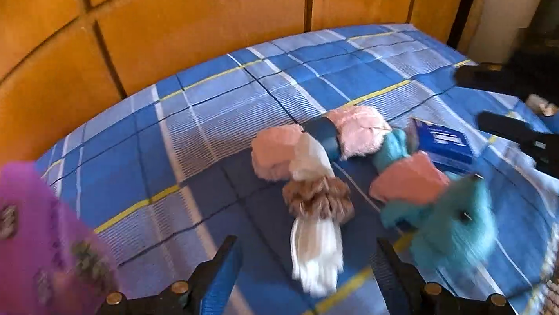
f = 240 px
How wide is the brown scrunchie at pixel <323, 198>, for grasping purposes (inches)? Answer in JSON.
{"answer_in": 1.1}
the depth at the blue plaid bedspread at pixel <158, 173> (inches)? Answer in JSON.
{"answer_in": 8.3}
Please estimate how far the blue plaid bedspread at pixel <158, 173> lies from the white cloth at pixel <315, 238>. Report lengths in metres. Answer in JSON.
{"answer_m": 0.168}
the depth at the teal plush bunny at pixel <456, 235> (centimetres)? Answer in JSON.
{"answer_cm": 13.4}
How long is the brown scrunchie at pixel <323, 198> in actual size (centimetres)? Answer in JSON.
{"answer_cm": 5.1}
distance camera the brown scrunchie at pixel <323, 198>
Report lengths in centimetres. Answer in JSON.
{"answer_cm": 16.6}
